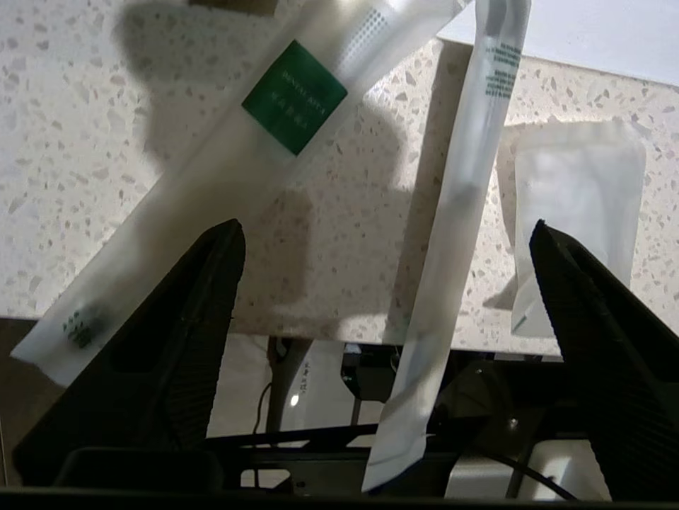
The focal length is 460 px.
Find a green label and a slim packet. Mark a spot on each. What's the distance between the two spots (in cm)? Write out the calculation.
Green label: at (295, 98), depth: about 15.2 cm
Slim packet: at (464, 212), depth: about 16.9 cm
Offset in the image plane: about 7.0 cm
Depth offset = 16.9 - 15.2 = 1.7 cm
Total distance = sqrt(offset in the image plane^2 + depth offset^2) = sqrt(7.0^2 + 1.7^2) = 7.2 cm
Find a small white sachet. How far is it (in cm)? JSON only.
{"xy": [577, 205], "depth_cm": 17.5}
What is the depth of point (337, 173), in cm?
17.9
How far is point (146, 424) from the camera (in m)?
0.071
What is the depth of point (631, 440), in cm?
8.7
